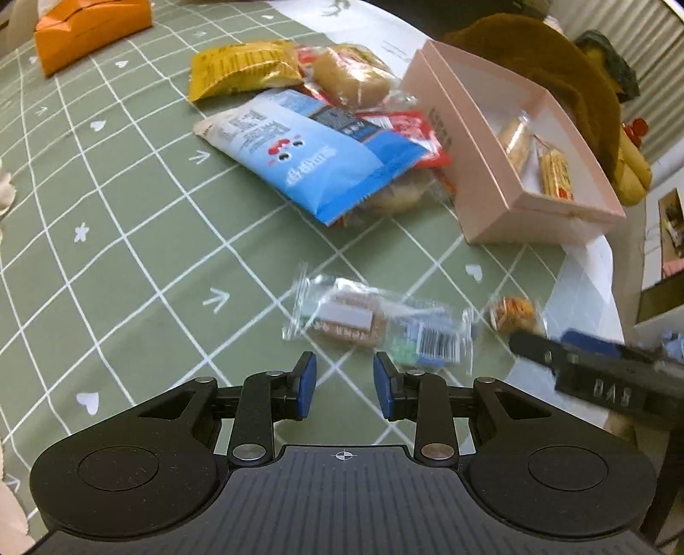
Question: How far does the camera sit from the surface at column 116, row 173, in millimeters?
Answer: Estimated at 171 mm.

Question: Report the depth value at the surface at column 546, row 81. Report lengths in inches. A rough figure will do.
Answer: Close to 19 in.

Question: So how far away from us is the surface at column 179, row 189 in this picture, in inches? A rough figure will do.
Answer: 7 in, roughly.

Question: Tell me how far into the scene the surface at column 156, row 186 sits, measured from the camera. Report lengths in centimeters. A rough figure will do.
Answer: About 18 cm.

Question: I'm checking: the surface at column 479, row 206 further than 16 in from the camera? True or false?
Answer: False.

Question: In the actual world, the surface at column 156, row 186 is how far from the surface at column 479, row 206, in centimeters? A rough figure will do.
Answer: Best guess: 22 cm.

